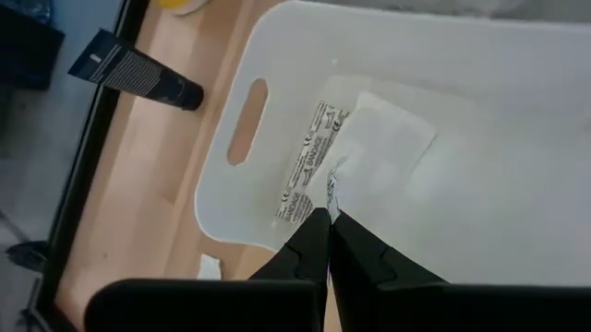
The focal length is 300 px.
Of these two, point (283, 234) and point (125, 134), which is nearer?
point (283, 234)

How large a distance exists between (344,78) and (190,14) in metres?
0.20

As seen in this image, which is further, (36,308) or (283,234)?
(36,308)

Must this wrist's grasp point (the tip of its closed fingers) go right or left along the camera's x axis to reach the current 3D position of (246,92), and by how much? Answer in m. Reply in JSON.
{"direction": "left", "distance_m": 0.042}

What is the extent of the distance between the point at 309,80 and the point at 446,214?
0.13m

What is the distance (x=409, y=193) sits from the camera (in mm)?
191

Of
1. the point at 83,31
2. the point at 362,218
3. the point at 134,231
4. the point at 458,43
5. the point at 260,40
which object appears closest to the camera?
the point at 458,43

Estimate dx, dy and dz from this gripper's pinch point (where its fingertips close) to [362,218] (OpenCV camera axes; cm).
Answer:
(3.3, 1.4, 9.0)

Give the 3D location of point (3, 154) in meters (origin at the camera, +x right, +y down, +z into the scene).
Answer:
(-2.493, -0.123, 2.504)

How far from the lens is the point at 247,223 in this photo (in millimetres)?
194

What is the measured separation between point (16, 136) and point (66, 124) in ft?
2.42

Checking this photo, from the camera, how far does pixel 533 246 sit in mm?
162

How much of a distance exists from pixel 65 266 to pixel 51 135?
241.1 cm

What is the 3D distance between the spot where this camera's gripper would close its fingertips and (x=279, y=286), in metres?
0.08

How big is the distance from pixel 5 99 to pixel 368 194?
3518mm

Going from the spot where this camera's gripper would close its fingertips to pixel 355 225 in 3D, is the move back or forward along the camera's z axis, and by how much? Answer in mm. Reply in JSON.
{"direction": "back", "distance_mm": 20}

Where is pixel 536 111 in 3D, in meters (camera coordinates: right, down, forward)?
(0.131, -0.032, 0.163)

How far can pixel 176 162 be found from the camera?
0.30 metres

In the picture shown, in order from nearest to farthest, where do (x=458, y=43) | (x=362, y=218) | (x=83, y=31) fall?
(x=458, y=43), (x=362, y=218), (x=83, y=31)

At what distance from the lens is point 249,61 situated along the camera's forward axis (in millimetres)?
174

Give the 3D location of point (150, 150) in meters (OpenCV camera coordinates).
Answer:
(-0.160, -0.020, 0.321)

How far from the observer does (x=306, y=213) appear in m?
0.22

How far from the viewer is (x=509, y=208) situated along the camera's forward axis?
16.9cm

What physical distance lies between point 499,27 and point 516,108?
0.249 ft

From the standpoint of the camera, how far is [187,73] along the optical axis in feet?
1.01

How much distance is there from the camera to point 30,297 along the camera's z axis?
0.36m

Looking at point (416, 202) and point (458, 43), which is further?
point (416, 202)
